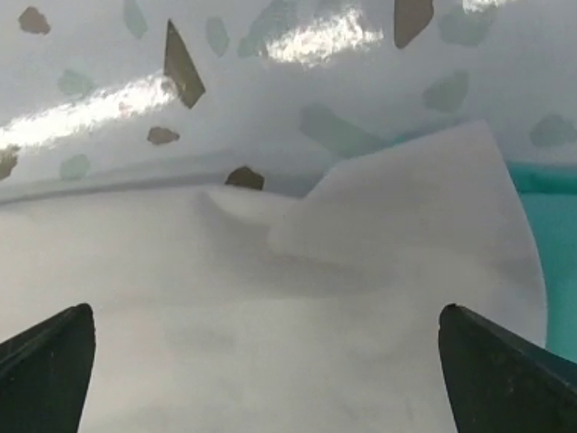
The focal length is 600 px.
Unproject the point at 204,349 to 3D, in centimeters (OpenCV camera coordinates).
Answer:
(-3.2, 5.0, 22.4)

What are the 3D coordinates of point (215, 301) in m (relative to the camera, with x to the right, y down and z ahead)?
(-0.027, 0.031, 0.217)

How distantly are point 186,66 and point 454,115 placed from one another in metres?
0.085

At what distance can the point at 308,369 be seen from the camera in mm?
216

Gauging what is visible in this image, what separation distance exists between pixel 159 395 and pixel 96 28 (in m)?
0.138

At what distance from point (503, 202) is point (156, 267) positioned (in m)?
0.120

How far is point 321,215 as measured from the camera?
195 millimetres

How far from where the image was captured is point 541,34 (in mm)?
173

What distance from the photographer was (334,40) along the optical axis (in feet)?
0.602

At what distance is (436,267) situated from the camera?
18.9cm

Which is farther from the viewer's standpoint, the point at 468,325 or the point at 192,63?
the point at 192,63

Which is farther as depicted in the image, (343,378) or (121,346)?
(121,346)

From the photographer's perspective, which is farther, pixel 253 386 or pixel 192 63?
pixel 253 386

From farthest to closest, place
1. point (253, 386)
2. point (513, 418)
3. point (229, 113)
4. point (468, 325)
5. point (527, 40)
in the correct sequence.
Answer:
1. point (253, 386)
2. point (229, 113)
3. point (527, 40)
4. point (468, 325)
5. point (513, 418)

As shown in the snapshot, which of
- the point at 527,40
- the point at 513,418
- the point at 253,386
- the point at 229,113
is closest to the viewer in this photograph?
the point at 513,418

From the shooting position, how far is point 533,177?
0.185 metres

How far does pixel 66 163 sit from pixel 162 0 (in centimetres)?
6.6

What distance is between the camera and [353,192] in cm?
19.2

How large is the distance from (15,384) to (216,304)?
4.67 inches

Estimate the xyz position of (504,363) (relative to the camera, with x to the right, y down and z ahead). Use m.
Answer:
(0.039, 0.027, 0.109)

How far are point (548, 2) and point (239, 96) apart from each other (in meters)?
0.093

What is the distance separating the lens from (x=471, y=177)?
18.3 centimetres

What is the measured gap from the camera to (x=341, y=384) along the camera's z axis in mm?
210
